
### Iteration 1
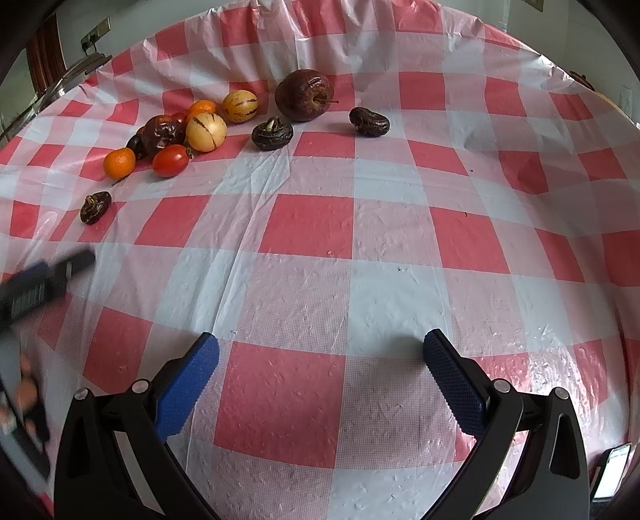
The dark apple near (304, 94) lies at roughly 21.4 cm from the camera.

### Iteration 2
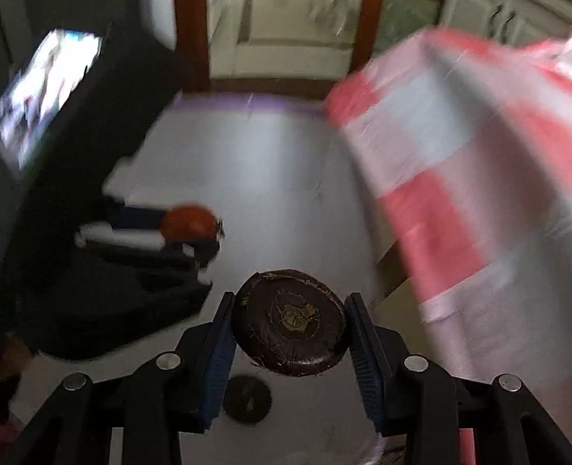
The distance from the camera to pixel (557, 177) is 9.2 cm.
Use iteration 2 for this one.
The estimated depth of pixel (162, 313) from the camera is 10.8 cm.
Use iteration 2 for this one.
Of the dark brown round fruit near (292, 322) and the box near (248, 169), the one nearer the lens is the dark brown round fruit.
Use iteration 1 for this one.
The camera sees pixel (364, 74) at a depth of 22.8 cm.
